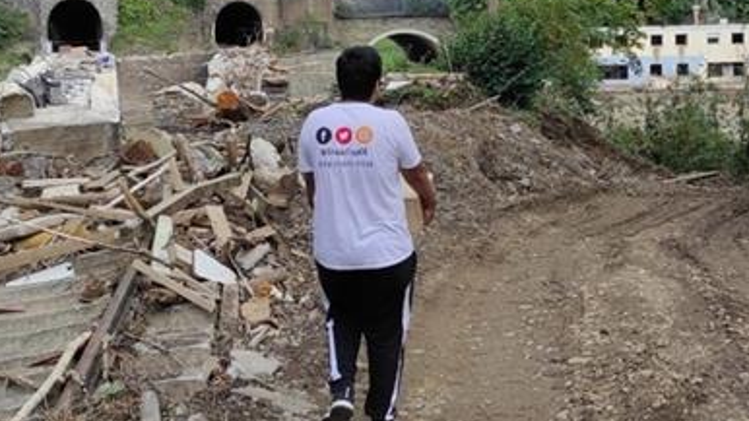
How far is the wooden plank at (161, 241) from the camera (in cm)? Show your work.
Edges: (166, 215), (160, 261)
Actual size ≈ 35.2 cm
Apparent size = √((166 − 160)² + (261 − 215)²) = 46 px
Focal length ≈ 980 px
Distance from the camera = focal length × actual size / apparent size = 980 × 35.2 / 46 = 749.9 cm
